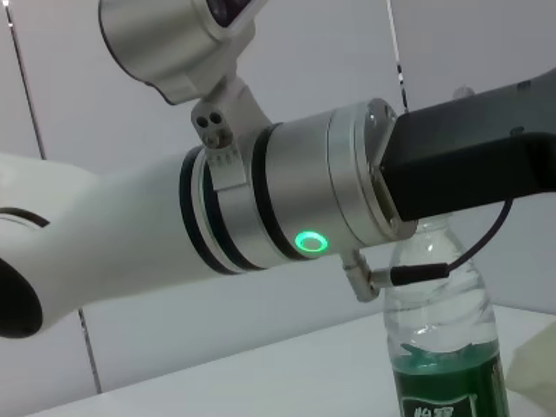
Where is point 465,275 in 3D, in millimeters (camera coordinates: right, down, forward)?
(97, 35, 435)

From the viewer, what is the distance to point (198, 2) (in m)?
0.307

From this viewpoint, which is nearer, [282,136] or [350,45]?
[282,136]

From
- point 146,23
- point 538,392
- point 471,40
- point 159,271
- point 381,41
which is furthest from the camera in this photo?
point 381,41

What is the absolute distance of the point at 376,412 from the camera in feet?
2.111

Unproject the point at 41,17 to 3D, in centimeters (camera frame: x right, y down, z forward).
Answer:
(-22.9, -18.5, 87.3)

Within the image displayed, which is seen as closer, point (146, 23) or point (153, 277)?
point (146, 23)

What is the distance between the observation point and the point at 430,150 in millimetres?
323

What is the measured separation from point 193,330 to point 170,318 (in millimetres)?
28

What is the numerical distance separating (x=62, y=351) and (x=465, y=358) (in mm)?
550

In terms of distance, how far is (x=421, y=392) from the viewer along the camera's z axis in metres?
0.434

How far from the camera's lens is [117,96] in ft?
2.942

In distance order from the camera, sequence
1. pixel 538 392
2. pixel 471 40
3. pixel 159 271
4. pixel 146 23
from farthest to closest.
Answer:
pixel 471 40
pixel 538 392
pixel 159 271
pixel 146 23

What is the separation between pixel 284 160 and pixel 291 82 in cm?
62.9

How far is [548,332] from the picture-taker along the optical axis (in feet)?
1.808

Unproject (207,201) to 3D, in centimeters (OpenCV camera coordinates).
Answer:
(-2.9, -0.3, 35.7)

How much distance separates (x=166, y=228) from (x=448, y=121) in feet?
0.416

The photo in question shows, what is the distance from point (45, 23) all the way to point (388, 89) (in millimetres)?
379

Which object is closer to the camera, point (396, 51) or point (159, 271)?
point (159, 271)

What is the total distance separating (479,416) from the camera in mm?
428

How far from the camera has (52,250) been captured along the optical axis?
390 mm

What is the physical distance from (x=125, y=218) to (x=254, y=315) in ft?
1.909

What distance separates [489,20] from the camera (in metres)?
0.834
